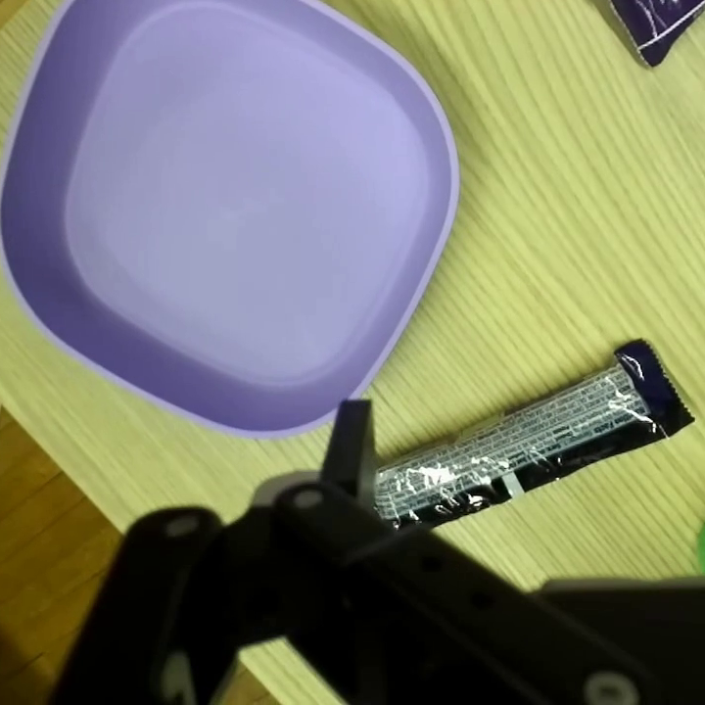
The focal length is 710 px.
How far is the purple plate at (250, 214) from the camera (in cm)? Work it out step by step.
True size: about 18.5 cm
Edge pixels: (17, 111), (428, 281)
Size in the image = sqrt((428 - 17)^2 + (281 - 111)^2) = 445 px
Distance from the camera = focal length * true size / size in the image = 710 * 18.5 / 445 = 29.5 cm
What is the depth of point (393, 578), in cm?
8.8
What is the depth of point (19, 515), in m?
1.237
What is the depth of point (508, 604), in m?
0.081
